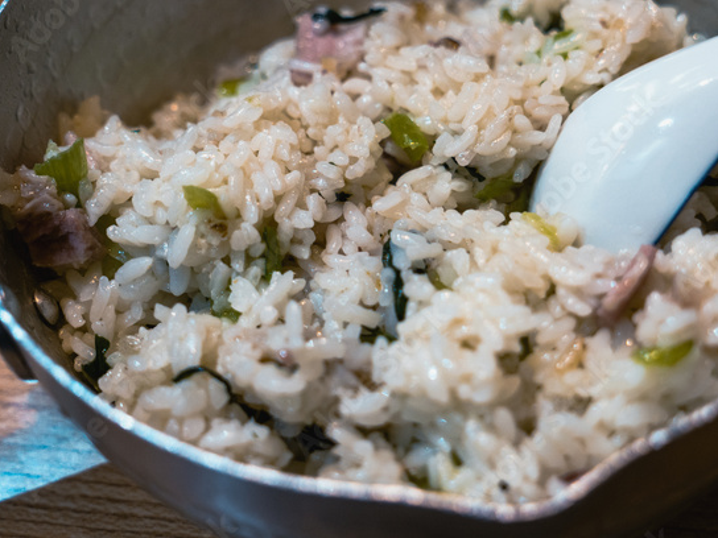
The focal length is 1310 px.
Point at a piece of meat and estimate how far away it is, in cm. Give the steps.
Pixel: (52, 224)
Endpoints: (13, 176), (83, 265)
Apparent size = √((83 − 13)² + (265 − 176)²) = 113 px
Real size ≈ 2.0 cm
Distance from the camera = focal length × real size / apparent size = 1310 × 2.0 / 113 = 23.2 cm
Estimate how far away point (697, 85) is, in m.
0.219
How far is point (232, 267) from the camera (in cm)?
22.9
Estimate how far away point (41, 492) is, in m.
0.237
